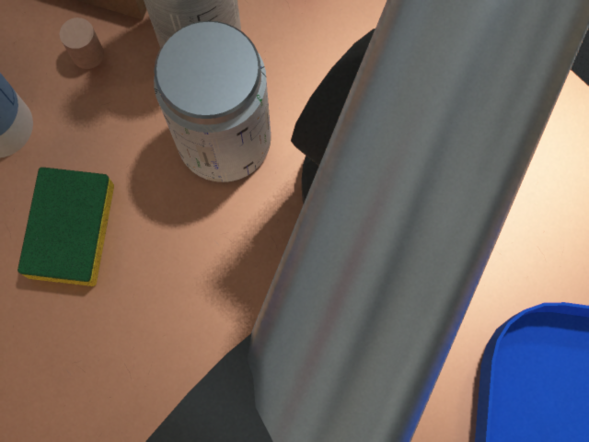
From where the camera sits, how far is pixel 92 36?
697 mm

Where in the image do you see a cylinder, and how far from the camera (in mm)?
[82,42], 695 mm

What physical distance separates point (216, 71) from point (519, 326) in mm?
320

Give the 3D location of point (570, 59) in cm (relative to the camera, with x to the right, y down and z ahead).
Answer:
(10.8, -6.4, 32.2)

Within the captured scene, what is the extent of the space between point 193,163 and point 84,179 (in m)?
0.093

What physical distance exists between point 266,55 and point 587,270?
334 millimetres

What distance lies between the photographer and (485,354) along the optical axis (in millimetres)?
659

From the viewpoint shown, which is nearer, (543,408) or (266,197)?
(543,408)

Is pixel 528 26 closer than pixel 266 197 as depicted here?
Yes

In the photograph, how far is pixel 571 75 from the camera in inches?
28.75

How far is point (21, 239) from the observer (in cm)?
69.3

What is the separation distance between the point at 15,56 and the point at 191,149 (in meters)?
0.221

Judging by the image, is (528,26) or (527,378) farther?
(527,378)

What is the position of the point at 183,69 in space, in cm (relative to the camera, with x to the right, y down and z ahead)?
(-7.8, -10.7, 57.7)

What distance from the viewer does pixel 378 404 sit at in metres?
0.318

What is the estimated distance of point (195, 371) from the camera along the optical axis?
66.4cm

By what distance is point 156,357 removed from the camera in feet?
2.189

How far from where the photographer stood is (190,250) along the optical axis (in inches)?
27.18
